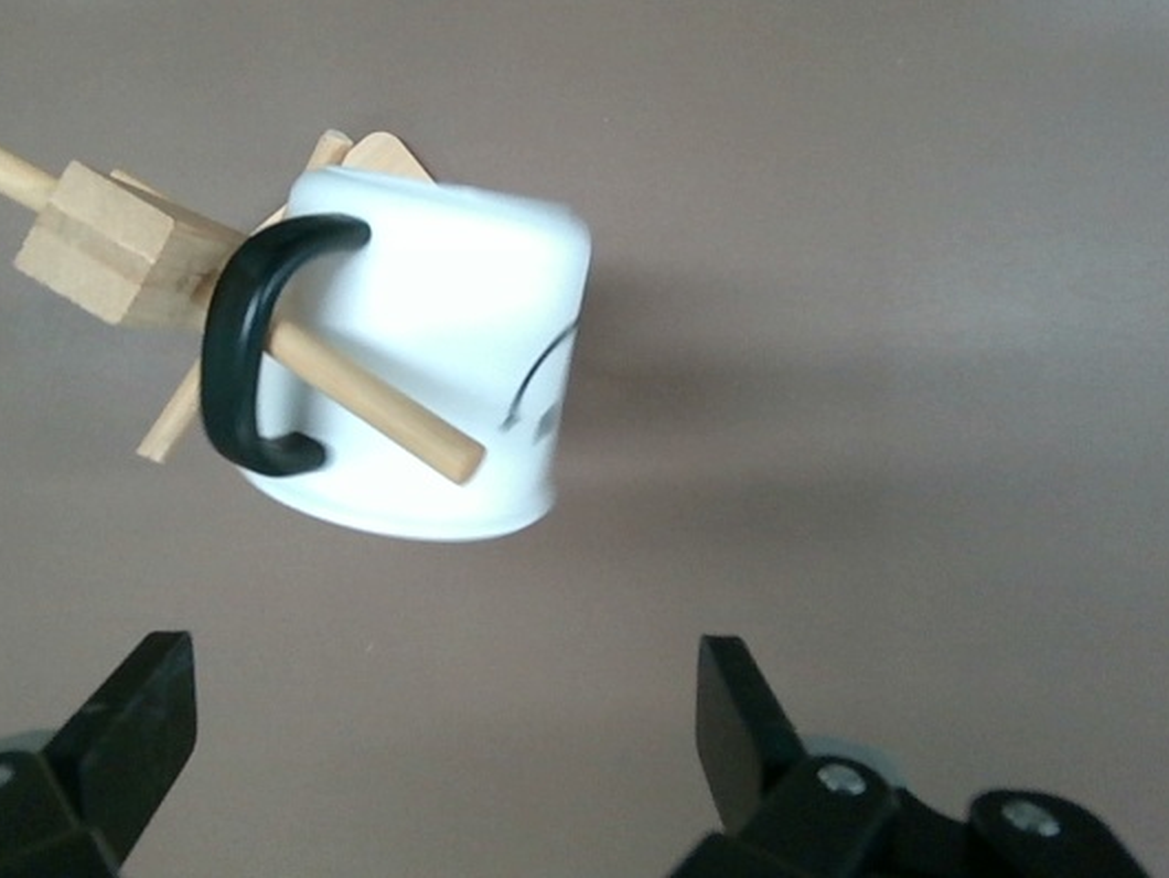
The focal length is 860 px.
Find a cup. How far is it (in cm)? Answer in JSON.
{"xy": [446, 287], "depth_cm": 22.5}
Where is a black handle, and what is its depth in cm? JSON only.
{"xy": [252, 283], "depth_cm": 18.7}
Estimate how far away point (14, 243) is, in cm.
51.1
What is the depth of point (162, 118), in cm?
50.9
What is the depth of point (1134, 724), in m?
0.504
